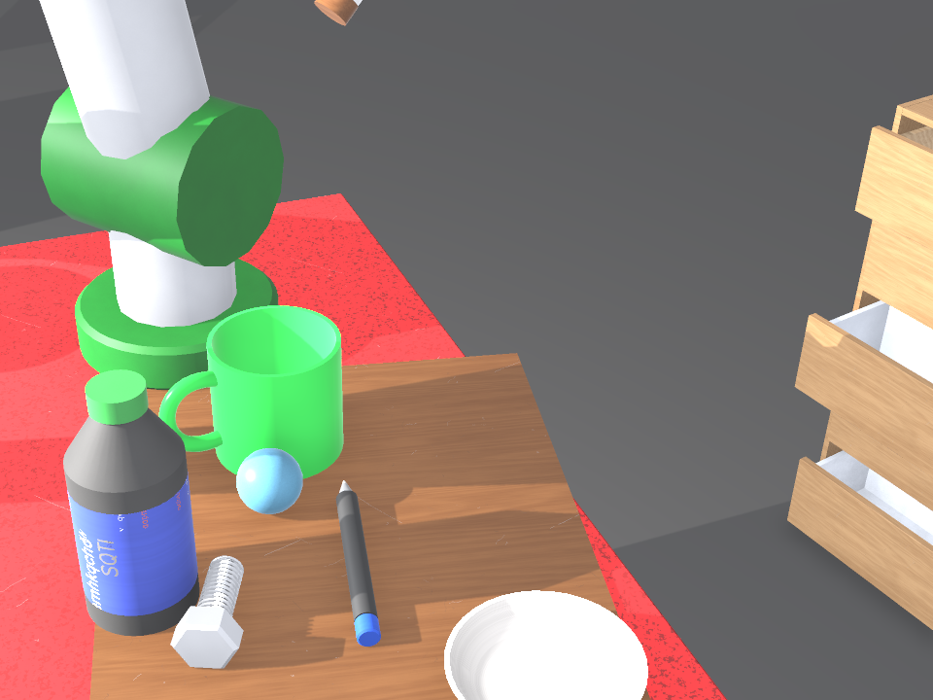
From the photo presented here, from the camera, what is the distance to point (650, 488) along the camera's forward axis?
205.3cm

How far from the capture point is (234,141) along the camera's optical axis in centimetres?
87.1

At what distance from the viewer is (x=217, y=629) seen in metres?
0.696

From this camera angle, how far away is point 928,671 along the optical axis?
5.749ft

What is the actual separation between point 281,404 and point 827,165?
2.466 meters

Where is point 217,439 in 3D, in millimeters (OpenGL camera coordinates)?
(-156, -56, -845)

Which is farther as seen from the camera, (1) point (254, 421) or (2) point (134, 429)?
(1) point (254, 421)

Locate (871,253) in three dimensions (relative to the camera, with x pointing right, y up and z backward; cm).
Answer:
(53.1, 12.7, -177.1)

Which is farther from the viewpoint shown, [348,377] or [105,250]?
[105,250]

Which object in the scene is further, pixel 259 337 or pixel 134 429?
pixel 259 337

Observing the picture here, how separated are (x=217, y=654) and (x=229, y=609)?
2.8 cm

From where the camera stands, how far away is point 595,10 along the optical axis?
153.61 inches

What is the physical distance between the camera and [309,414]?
826mm

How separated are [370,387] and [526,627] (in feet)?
0.847

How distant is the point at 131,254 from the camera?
0.903 meters

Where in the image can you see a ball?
(269, 480)

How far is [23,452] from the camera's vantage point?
86.8 centimetres

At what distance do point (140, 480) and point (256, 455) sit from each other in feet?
0.431

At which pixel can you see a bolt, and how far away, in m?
(212,618), 0.700 m
